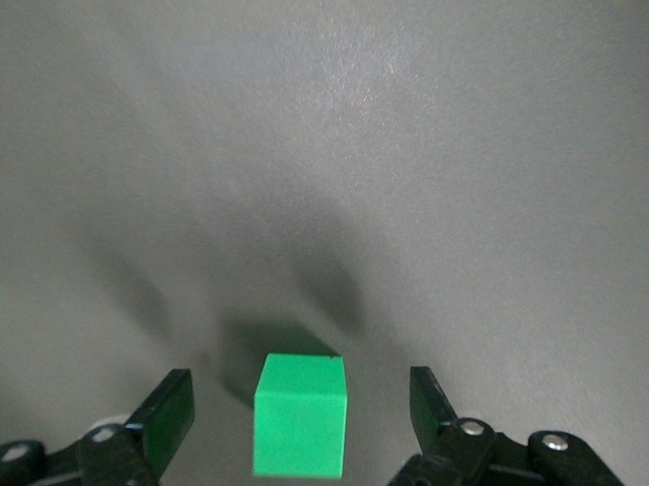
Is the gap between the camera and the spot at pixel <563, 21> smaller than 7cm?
No

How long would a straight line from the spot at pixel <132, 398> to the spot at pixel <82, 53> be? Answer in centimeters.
~14.7cm

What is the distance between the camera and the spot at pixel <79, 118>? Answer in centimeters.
~15.7cm

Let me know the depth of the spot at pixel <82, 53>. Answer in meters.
~0.153m

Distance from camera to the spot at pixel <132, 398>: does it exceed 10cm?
Yes

